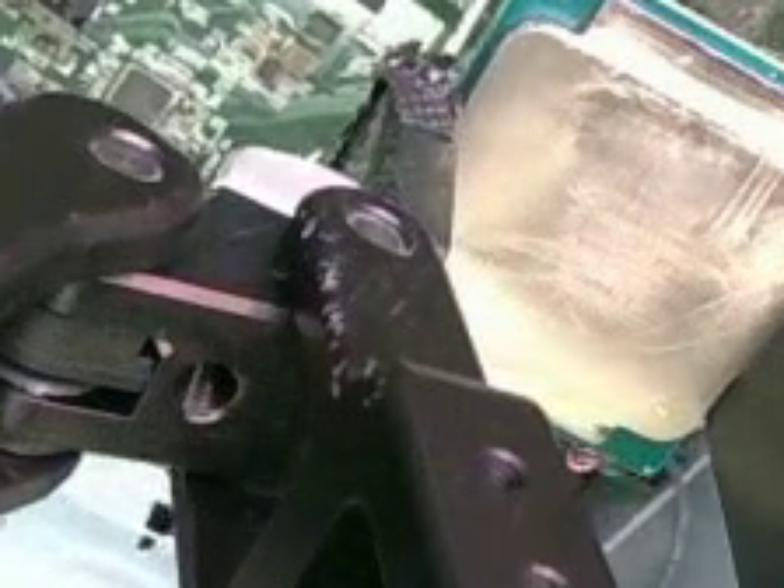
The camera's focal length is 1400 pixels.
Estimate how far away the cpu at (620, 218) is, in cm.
15.2
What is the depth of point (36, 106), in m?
0.102
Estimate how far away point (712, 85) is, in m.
0.139
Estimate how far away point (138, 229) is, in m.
0.098
